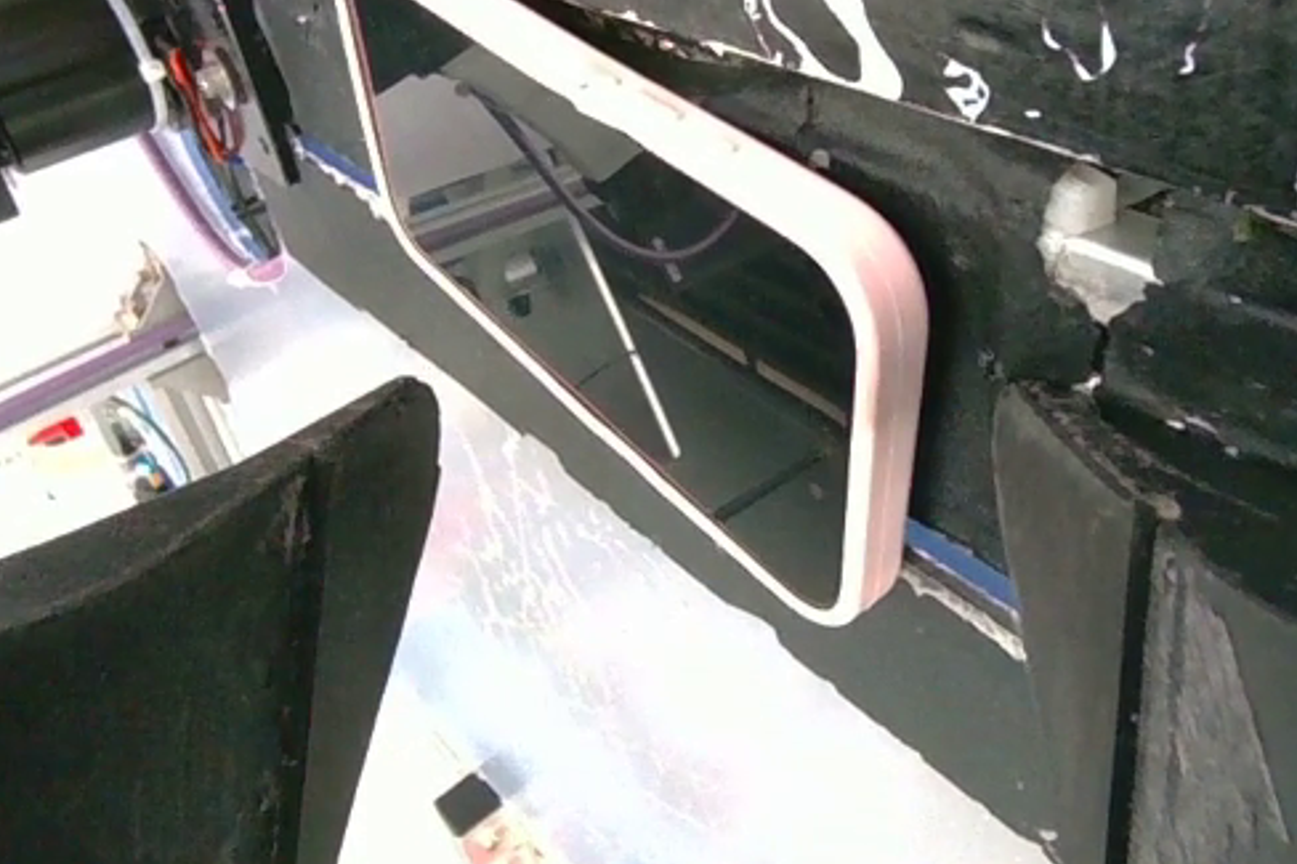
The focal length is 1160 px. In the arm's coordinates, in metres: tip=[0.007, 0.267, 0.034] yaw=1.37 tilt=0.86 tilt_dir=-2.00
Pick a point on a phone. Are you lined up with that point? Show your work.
Phone: at (697, 288)
Where the gripper would land if it went straight down: (795, 355)
Error right in the image ≈ -0.022 m
Error up in the image ≈ -0.001 m
Image right, in the arm's axes = (cos(yaw), sin(yaw)) = (cos(1.37), sin(1.37)) = (0.199, 0.980)
Image up, in the arm's axes = (-sin(yaw), cos(yaw)) = (-0.980, 0.199)
Move = error right · image right + error up · image up = -0.022 · (0.199, 0.980) + (-0.001) · (-0.980, 0.199) = (-0.003, -0.022) m
New position = tip + move = (0.007, 0.267) + (-0.003, -0.022) = (0.004, 0.245) m
Distance to move = √((-0.003)² + (-0.022)²) = 0.022 m
Lined up (within 0.02 m)? 0.022 ≥ 0.02, so no
